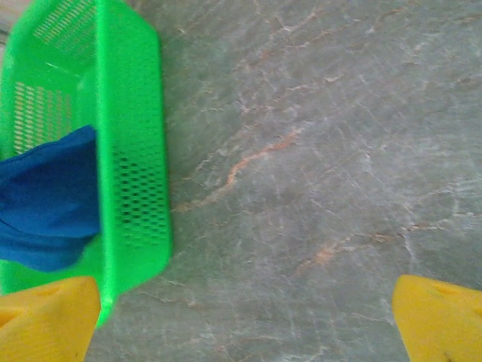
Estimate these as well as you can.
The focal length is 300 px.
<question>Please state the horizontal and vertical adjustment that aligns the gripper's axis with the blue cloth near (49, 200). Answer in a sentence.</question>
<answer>The gripper should go 0.195 meters to the left and 0.074 meters down.</answer>
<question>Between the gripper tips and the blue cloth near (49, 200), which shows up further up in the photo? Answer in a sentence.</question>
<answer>In the photo, the blue cloth near (49, 200) appears further up.</answer>
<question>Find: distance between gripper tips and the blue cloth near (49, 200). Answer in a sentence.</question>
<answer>I estimate 0.278 meters.</answer>
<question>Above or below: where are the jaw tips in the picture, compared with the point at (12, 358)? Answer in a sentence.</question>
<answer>In the picture, the jaw tips are above the point at (12, 358).</answer>
